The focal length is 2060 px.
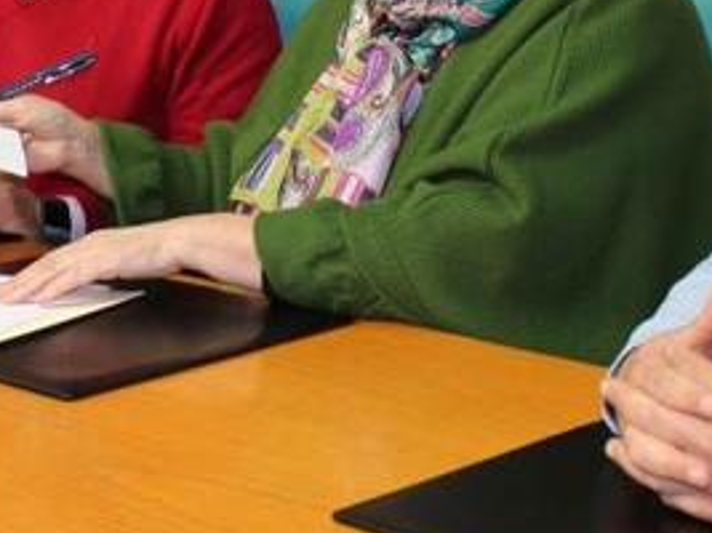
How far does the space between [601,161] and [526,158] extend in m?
0.07

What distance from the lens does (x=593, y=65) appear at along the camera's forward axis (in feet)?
6.06

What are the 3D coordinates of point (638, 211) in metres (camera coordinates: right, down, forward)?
(0.25, -0.05, 1.86)

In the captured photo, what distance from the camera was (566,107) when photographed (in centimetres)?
182

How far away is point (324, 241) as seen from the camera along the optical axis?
171 centimetres

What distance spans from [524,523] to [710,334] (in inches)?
8.3

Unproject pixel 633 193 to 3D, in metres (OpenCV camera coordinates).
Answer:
(0.24, -0.07, 1.85)

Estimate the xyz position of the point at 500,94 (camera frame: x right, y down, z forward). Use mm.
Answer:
(129, -156, 1883)

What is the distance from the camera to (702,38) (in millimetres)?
1947

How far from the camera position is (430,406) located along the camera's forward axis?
1.45 meters

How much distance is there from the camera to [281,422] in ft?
4.58

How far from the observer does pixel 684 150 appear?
1.90 meters

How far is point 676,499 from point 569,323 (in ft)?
2.14

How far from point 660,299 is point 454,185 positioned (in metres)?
0.23

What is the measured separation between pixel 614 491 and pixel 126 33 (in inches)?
52.3

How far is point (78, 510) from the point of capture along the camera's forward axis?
3.99ft

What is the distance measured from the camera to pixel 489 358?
5.20ft

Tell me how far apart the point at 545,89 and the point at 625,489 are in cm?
65
